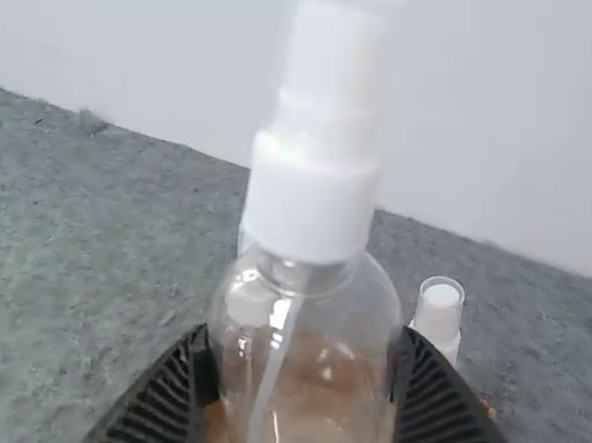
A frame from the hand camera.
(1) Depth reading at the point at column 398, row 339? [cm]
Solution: 12.3 cm
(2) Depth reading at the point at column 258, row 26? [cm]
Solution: 46.6 cm
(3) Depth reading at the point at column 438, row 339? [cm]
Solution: 25.1 cm
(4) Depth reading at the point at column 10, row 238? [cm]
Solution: 46.2 cm
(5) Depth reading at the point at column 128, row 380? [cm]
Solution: 36.8 cm
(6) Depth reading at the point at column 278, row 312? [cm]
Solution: 11.4 cm
